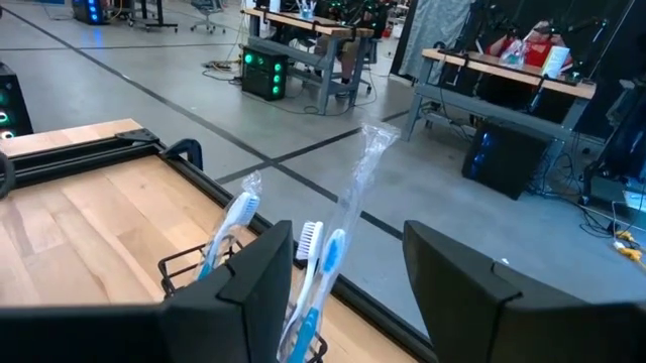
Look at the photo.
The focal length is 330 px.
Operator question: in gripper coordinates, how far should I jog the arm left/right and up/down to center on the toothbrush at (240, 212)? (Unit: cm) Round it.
The alignment correction needed for the toothbrush at (240, 212) in gripper coordinates is 7 centimetres left and 6 centimetres down.
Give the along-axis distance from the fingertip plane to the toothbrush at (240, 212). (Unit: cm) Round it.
In the gripper's forward direction, the gap from the tips to the toothbrush at (240, 212) measures 13 centimetres.
